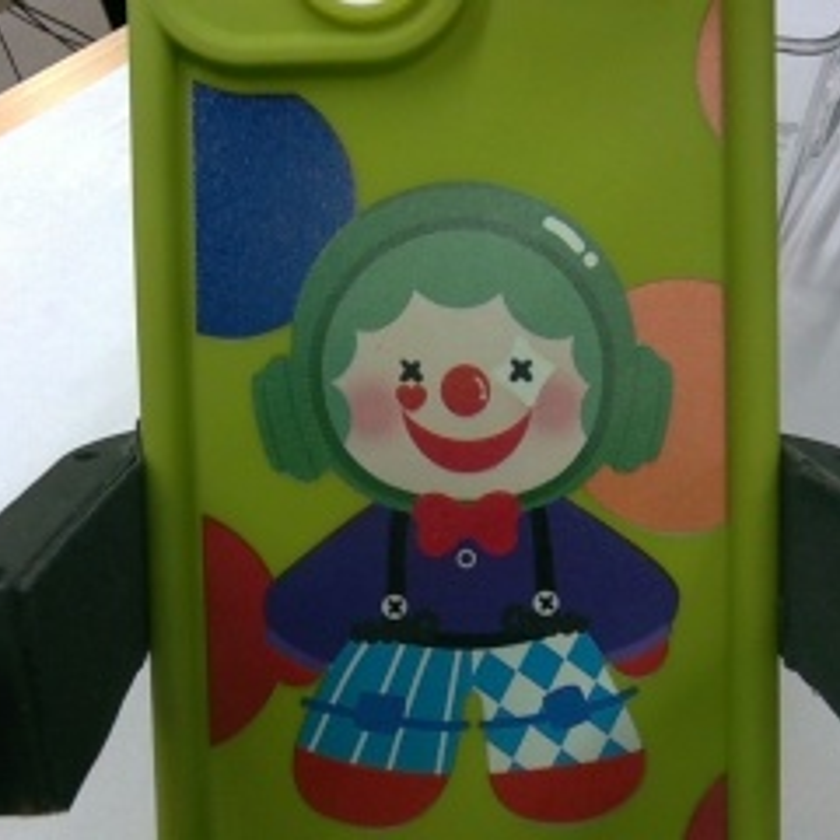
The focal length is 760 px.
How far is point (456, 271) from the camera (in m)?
0.08
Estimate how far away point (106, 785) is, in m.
0.17
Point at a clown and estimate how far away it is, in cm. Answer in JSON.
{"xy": [460, 509], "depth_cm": 8.3}
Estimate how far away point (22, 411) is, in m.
0.25
